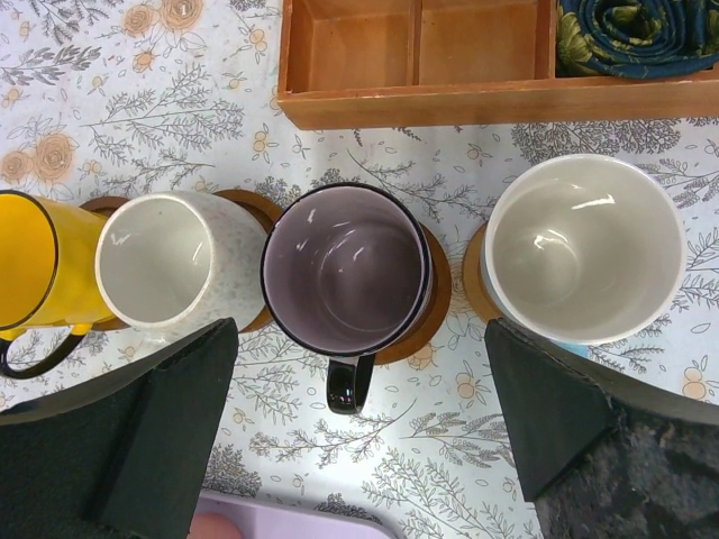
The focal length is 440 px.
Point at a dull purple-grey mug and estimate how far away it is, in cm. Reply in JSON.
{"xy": [345, 257], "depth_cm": 30.9}
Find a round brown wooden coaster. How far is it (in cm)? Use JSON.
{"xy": [412, 343], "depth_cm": 29.8}
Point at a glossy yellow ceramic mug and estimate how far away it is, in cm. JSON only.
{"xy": [65, 244], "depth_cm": 26.5}
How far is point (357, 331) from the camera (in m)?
0.29
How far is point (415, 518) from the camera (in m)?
0.30
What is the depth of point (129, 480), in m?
0.08
